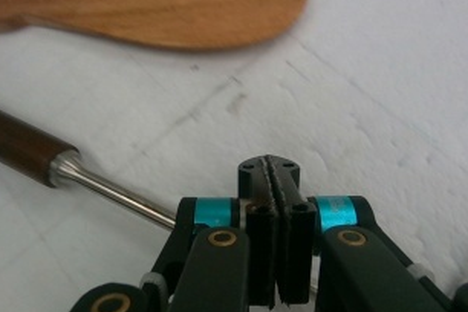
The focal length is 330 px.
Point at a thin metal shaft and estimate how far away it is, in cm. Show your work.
Location: (68, 169)
Edges: (52, 162), (162, 206)
Span in pixels = sqrt((162 - 52)**2 + (206 - 162)**2) = 118 px
Physical span ~ 4.1 cm
Distance from the camera = focal length * physical span / span in pixels = 330 * 4.1 / 118 = 11.5 cm
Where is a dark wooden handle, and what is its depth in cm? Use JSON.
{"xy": [20, 146], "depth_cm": 11.8}
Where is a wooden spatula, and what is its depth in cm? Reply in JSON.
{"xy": [182, 19], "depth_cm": 13.9}
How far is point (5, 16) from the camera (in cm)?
14.6
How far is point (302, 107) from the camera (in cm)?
13.0
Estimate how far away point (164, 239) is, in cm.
11.7
